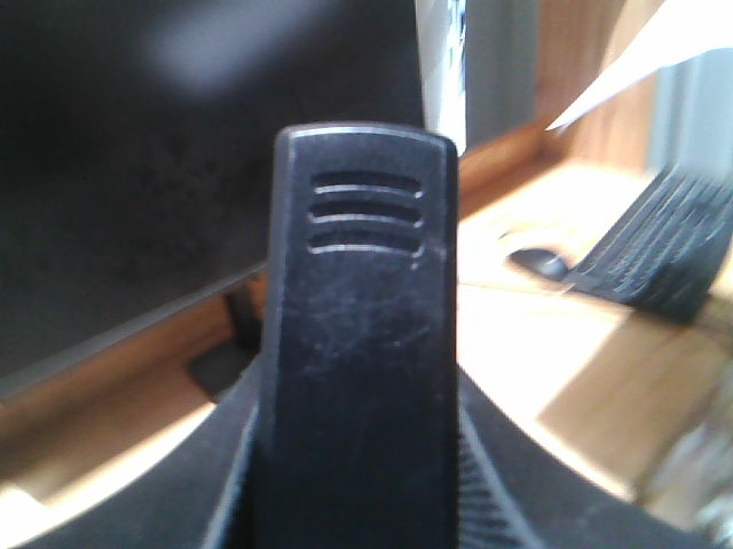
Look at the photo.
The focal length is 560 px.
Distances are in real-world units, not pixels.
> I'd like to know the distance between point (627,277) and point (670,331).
About 0.085 m apart.
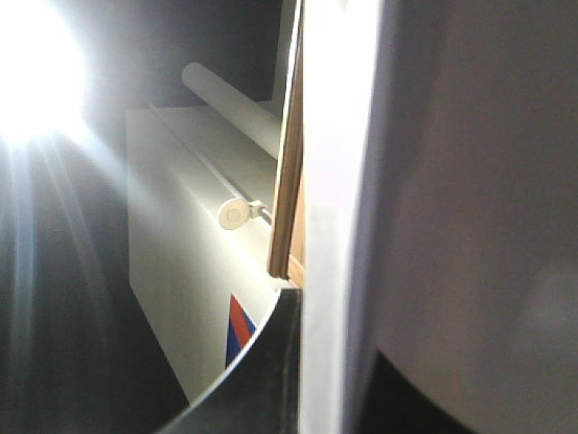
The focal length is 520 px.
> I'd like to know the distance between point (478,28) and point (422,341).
About 0.082 m apart.
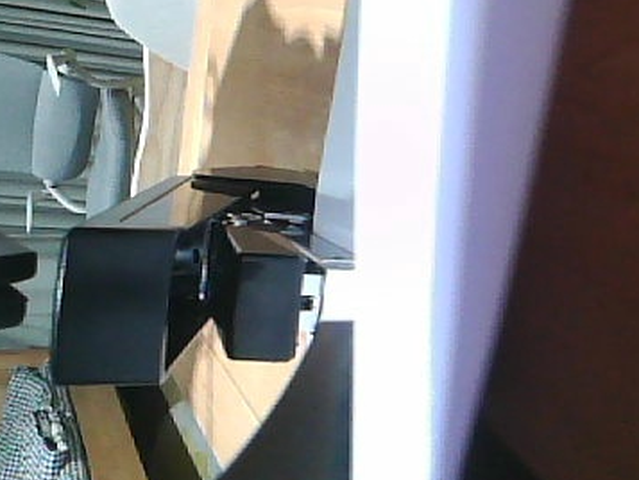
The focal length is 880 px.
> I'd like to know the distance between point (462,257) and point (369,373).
About 0.027 m apart.
